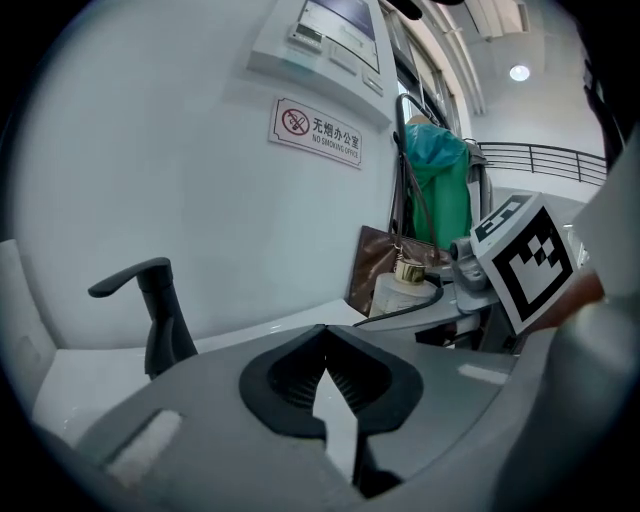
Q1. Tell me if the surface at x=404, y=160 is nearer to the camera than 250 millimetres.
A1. No.

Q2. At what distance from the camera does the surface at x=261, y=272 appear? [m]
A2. Somewhere near 0.279 metres.

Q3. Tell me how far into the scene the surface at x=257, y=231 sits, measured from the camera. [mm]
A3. That's 261 millimetres.

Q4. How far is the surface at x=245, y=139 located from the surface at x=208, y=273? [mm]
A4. My estimate is 243 millimetres.

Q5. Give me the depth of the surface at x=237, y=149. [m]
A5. Its depth is about 0.209 metres.

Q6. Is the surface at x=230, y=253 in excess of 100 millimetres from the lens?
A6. Yes.

